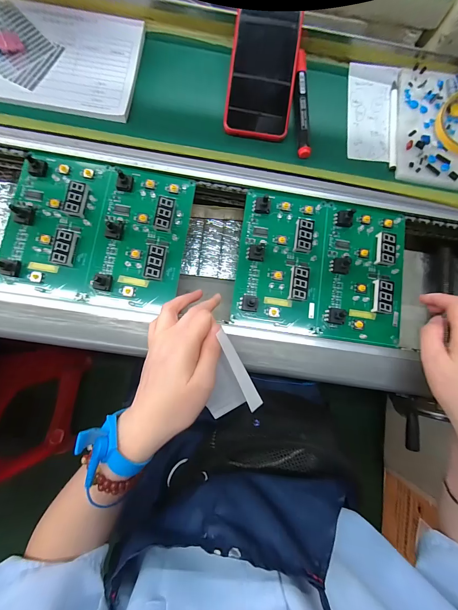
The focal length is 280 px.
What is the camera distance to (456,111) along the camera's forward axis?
1.156 feet

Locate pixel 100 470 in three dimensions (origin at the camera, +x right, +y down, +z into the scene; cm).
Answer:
(-10.7, 13.8, 23.1)

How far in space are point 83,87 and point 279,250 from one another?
0.300m

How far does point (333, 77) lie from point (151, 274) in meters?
0.348

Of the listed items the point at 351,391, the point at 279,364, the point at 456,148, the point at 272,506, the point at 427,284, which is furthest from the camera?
the point at 351,391

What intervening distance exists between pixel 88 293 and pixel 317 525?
309mm

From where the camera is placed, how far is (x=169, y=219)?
31.7 centimetres

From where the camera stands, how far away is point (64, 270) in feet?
1.017

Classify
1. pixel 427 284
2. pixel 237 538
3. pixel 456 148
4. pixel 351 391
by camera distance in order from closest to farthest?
pixel 237 538
pixel 456 148
pixel 427 284
pixel 351 391

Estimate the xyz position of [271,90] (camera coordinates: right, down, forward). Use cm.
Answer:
(5.1, -25.5, 33.1)

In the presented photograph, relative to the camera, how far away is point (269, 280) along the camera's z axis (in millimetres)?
327

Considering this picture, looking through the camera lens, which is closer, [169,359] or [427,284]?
[169,359]

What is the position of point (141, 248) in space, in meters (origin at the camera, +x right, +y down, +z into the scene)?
(-0.100, -0.065, 0.319)

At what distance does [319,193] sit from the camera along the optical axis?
0.346 meters

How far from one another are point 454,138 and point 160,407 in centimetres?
46.5

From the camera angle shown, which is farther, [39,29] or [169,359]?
[39,29]

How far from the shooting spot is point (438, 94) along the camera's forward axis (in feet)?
1.169

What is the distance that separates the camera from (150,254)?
1.012 ft

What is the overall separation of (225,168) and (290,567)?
384 mm

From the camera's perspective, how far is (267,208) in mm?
330

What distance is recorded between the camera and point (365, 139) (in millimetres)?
352

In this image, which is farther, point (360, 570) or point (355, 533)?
point (355, 533)

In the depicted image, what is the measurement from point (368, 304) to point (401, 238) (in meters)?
0.095
